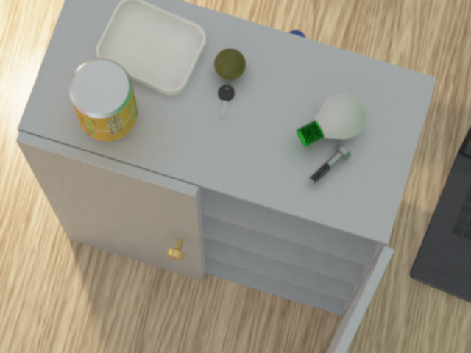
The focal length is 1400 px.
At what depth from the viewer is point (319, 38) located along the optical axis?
2.41 meters

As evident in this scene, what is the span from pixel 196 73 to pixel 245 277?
63.4 centimetres

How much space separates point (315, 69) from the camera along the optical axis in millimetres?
1749

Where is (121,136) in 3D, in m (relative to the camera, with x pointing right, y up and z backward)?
(-0.140, 0.049, -1.713)

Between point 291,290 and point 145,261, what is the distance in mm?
246

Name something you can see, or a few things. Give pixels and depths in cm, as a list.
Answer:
- can [104,99]: 162.2 cm
- bolt [330,162]: 170.2 cm

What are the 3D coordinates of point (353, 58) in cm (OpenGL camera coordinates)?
(14.8, 14.8, -175.3)

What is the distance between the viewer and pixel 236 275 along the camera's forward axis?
2303mm

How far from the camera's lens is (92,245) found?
2.30 m

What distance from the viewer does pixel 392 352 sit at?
2280 mm

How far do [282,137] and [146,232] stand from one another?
0.39m

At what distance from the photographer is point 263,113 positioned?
5.689 ft

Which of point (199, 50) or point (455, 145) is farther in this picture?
point (455, 145)

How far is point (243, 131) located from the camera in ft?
5.67

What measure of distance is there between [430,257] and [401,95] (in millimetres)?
623

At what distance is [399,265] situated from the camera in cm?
231.5

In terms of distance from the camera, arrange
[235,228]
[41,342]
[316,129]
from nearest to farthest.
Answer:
[316,129]
[235,228]
[41,342]

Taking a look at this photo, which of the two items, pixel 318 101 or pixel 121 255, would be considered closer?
pixel 318 101
